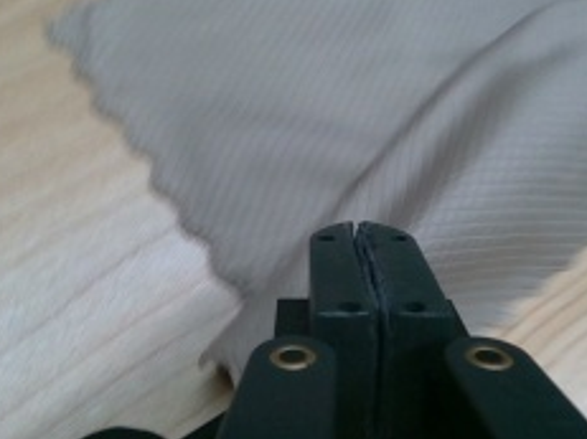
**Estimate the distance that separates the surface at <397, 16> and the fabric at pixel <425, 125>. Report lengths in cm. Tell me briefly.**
roughly 5.1cm

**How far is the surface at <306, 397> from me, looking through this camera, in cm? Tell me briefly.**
6.4cm from the camera.

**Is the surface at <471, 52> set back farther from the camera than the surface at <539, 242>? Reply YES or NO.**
YES

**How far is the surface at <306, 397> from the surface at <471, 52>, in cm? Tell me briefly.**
roughly 14.9cm

